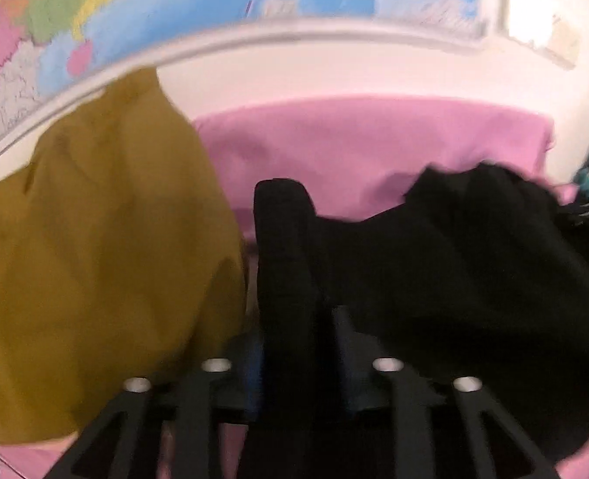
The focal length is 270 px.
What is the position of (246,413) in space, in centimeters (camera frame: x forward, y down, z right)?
(5.9, 4.5, -1.3)

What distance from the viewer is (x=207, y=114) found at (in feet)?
0.727

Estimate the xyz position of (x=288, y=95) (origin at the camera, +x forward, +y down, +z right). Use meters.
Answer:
(0.227, -0.134, -0.006)

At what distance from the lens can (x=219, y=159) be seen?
23.8 cm

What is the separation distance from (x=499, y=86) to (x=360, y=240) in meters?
0.311

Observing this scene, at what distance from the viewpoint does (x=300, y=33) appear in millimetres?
181

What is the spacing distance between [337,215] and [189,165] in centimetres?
18.4

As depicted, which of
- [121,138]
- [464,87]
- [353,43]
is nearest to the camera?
[121,138]

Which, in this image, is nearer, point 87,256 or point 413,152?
point 87,256

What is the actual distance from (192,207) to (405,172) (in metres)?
0.248

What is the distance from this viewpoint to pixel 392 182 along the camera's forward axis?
27.9 centimetres

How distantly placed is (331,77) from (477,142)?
0.704 ft

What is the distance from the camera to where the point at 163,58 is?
0.167 meters

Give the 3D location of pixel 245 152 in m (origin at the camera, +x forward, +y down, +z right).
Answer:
(0.240, -0.081, -0.045)

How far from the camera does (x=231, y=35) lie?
170 mm

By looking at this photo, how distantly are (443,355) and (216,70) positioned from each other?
0.889 ft

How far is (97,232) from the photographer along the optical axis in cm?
9.6

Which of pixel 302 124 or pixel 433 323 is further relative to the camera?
pixel 302 124

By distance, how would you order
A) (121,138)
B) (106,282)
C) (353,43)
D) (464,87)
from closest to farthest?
(106,282) < (121,138) < (353,43) < (464,87)

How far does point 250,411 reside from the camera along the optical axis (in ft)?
0.195

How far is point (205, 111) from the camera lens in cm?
21.8

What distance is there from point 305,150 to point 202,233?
0.171m

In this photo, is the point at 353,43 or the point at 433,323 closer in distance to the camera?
the point at 433,323
